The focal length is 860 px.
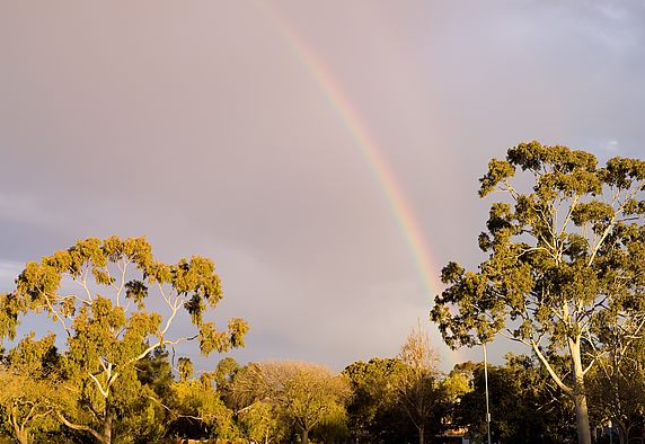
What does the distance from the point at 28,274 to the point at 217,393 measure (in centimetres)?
1753

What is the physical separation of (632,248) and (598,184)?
209 inches

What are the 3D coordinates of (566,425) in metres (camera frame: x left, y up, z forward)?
(-19.86, -16.57, 70.79)

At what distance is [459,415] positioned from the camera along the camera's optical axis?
241 feet

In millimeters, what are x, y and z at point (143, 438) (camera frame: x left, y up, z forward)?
(13845, -16811, 66574)

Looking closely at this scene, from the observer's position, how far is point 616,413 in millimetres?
56767

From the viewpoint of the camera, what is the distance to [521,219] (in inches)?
2483

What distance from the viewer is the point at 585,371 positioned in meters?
63.3

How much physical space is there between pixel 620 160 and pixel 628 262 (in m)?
7.89

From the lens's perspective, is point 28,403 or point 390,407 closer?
point 28,403

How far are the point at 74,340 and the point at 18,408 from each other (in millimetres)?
6278

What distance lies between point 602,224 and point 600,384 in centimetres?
1194

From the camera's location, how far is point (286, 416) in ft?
211

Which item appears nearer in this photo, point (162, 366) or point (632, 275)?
point (632, 275)

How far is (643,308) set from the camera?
60.7 meters

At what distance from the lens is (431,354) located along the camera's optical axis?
256 ft

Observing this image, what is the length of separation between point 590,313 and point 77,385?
37658mm

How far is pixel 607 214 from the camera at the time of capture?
205ft

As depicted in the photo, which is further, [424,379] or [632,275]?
[424,379]

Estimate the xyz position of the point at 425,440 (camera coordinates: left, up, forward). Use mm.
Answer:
(-8890, -18825, 74723)

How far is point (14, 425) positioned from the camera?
6194 centimetres
